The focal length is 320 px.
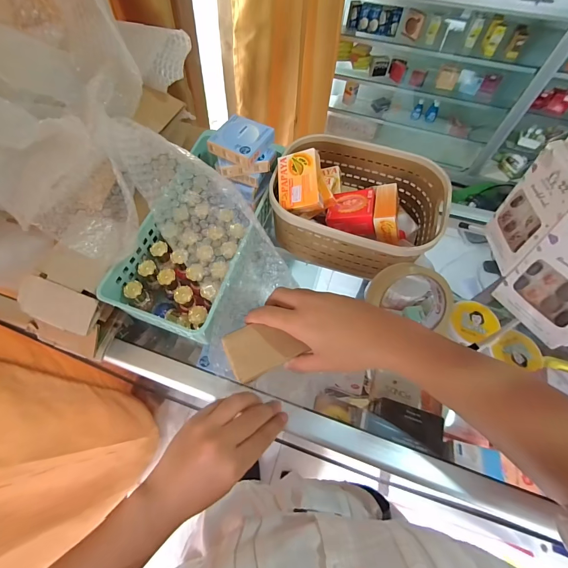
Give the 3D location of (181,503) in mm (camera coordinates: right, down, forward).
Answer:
(-99, 205, 317)

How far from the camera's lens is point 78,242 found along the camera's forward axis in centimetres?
36.3

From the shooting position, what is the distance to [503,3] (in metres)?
1.153

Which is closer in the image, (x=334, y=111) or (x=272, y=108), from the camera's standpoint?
(x=272, y=108)

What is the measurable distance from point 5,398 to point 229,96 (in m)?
0.949

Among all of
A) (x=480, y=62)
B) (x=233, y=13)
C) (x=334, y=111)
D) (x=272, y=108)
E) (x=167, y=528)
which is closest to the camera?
(x=167, y=528)

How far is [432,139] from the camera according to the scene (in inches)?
68.86

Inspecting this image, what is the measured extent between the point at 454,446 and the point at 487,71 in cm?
161.7

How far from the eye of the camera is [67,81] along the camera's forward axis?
38.6cm

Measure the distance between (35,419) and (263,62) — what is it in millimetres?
1079

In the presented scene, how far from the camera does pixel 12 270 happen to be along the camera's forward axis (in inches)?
16.30

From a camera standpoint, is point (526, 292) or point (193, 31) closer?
point (526, 292)

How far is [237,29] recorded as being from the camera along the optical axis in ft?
2.607

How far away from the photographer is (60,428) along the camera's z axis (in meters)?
0.719

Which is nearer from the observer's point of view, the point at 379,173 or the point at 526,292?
the point at 526,292

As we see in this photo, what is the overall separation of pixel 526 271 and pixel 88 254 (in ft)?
1.535

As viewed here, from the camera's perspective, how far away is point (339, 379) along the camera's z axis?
60.3 centimetres

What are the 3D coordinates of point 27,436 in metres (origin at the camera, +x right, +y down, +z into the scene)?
(-0.504, 0.295, 0.619)

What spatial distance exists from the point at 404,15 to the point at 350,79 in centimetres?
34.0

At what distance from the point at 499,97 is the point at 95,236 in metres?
1.800

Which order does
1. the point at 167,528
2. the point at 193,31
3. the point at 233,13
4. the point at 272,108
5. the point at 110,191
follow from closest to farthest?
the point at 167,528, the point at 110,191, the point at 193,31, the point at 233,13, the point at 272,108

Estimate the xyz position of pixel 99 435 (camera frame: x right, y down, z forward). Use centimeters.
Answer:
(-50.6, 40.7, 87.6)

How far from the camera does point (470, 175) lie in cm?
180.1
